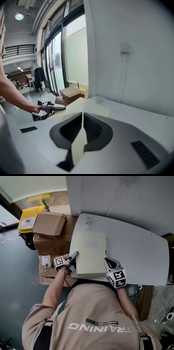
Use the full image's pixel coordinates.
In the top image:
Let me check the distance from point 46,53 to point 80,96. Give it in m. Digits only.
2.986
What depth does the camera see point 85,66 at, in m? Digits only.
0.975
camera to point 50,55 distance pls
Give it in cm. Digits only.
159.2
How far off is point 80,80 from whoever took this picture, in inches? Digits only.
45.2
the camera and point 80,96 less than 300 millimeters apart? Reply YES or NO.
NO
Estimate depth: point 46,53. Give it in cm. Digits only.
189.8
